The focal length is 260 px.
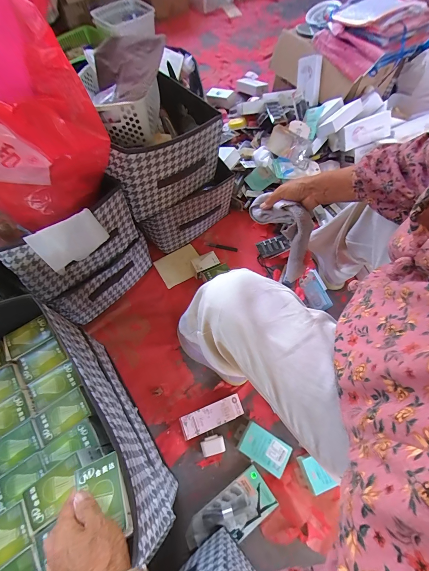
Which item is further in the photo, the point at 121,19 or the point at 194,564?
the point at 121,19

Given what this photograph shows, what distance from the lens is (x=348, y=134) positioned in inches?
33.77

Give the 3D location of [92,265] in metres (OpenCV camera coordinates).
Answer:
(-0.295, -0.047, 0.624)

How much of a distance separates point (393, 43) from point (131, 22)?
1.392 meters

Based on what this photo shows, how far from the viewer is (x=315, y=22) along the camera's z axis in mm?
1021

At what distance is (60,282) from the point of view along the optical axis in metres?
0.585

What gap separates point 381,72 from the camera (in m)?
0.943

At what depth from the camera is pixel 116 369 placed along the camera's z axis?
27.51 inches

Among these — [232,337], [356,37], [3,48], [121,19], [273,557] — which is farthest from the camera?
[121,19]

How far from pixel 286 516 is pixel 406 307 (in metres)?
0.616

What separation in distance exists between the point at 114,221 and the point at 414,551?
627mm

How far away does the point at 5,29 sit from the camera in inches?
14.64

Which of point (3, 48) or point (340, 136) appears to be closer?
point (3, 48)

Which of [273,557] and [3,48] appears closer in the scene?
[3,48]

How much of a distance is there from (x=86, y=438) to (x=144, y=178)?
1.666 feet

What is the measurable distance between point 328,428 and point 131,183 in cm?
56.6

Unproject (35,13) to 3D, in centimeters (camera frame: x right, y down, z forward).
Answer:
(-25.5, -38.7, 36.9)

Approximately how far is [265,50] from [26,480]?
2067mm

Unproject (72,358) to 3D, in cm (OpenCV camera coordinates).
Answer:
(-21.1, 10.8, 38.6)

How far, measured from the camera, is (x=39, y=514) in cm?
32.9

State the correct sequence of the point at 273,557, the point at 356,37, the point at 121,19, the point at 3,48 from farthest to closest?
1. the point at 121,19
2. the point at 356,37
3. the point at 273,557
4. the point at 3,48

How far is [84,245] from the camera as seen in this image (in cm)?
50.9

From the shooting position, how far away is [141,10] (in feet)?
4.952
